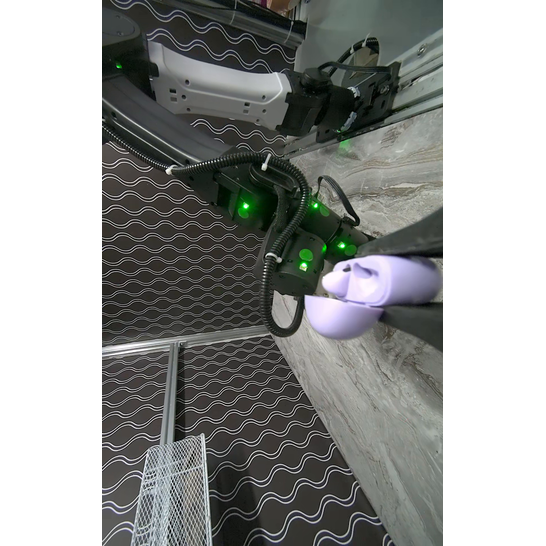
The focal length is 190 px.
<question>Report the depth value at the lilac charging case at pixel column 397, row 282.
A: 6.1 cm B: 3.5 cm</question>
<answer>A</answer>
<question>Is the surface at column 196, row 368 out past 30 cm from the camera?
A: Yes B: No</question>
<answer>A</answer>
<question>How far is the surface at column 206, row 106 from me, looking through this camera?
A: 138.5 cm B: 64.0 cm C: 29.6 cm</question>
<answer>C</answer>
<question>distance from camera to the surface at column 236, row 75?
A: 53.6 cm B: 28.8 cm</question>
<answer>B</answer>
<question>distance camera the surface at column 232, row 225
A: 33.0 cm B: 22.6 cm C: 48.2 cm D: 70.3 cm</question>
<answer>D</answer>
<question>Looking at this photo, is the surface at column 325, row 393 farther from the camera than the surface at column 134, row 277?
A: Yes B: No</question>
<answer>B</answer>
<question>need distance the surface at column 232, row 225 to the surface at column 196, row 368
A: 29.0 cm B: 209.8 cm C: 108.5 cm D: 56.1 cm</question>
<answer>D</answer>
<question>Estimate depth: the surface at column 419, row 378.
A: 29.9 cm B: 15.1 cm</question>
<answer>A</answer>
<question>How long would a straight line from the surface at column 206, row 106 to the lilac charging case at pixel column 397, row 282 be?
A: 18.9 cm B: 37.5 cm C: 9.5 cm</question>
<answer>B</answer>
